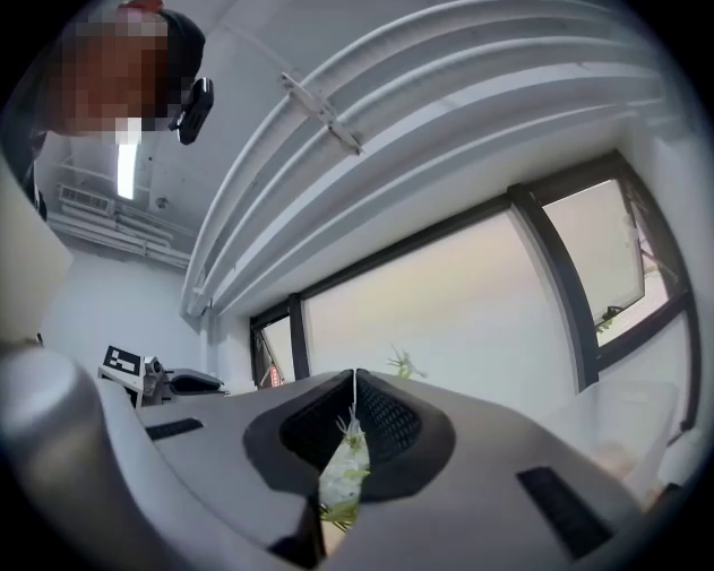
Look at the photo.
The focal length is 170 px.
From where the picture was taken, the surface at (275, 189) is about 697 millimeters away.
The actual distance between the surface at (254, 323) and the surface at (271, 139) is close to 1839 millimeters.
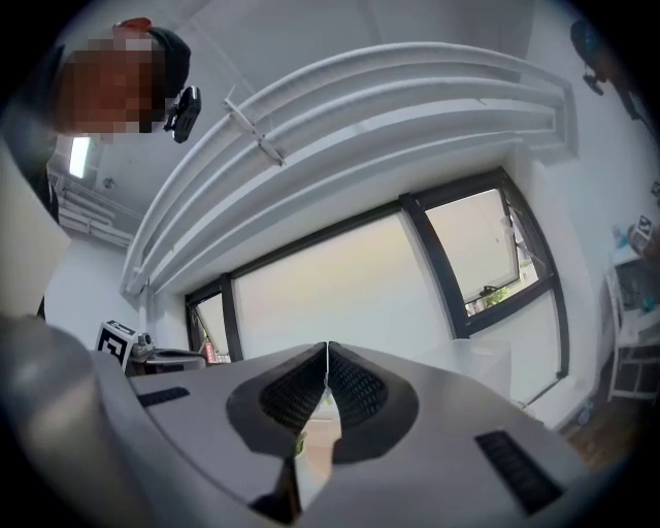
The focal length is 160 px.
From where the picture was taken, the surface at (267, 167) is about 705 millimeters away.
The actual distance between the surface at (267, 167) and the surface at (204, 276) is close to 1177 millimeters.
